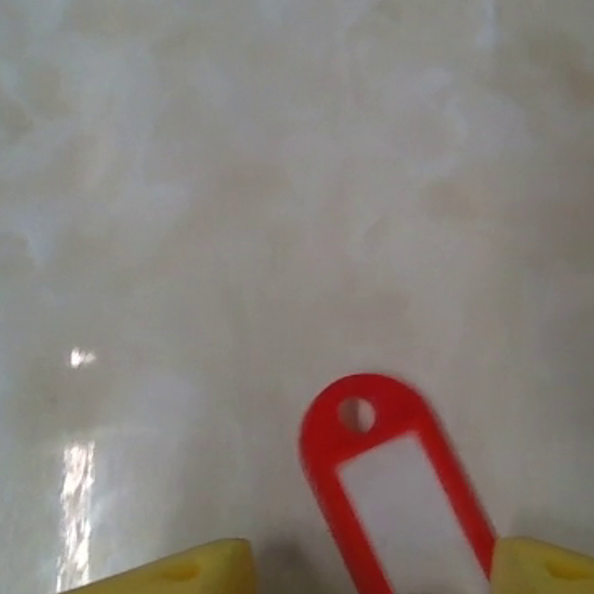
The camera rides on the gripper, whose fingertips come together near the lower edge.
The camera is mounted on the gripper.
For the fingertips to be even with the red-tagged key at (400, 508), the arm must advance 9 millimeters.
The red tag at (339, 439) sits 21 millimeters from the gripper's fingertips.
